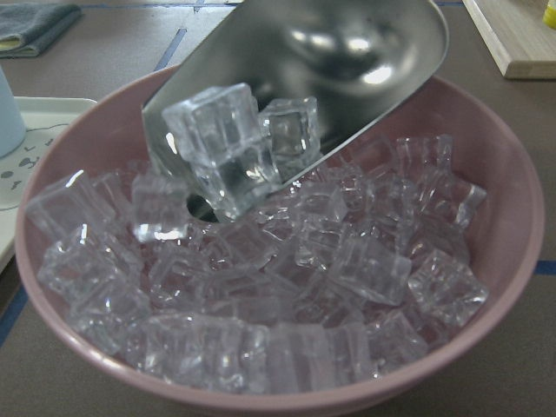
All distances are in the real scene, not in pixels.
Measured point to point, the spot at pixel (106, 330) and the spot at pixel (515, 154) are 17.3 cm apart.
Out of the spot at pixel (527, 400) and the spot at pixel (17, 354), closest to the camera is the spot at pixel (527, 400).
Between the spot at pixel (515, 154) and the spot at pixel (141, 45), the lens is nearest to the spot at pixel (515, 154).
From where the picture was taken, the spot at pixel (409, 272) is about 17.4 cm away.
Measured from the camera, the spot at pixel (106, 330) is 13.9 cm away.
